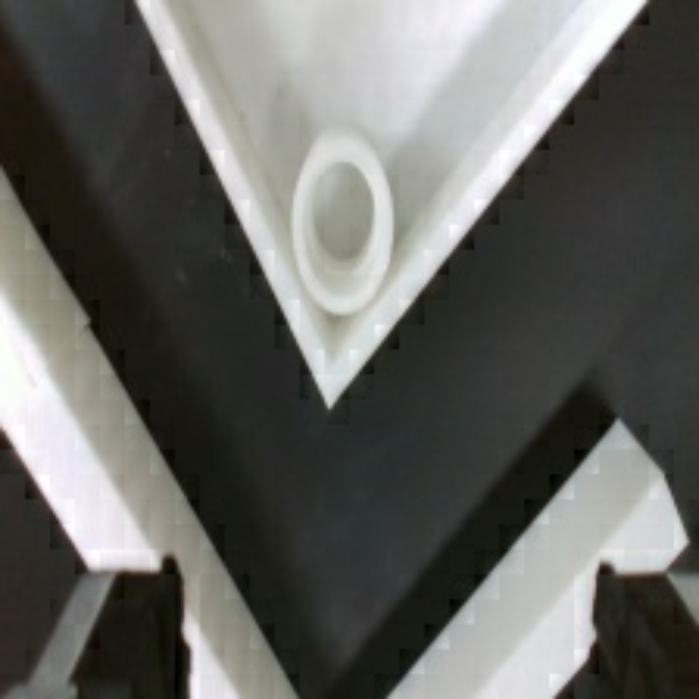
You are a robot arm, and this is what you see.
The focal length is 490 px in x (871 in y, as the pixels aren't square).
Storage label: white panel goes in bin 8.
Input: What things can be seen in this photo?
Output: A white panel with raised edges and a round ring in its corner, white bar-like pieces, a dark surface, and dark gripper fingers at the bottom edge.
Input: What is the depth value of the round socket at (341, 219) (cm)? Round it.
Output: About 17 centimeters
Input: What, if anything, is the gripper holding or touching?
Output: It's unclear; its fingers overlap white pieces in view.
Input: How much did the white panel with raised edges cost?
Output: The photo can't tell us what the panel cost.
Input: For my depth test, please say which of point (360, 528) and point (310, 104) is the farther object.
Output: Point (360, 528)
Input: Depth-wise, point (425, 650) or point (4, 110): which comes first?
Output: Point (4, 110)
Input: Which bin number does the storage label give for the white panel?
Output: Bin 8
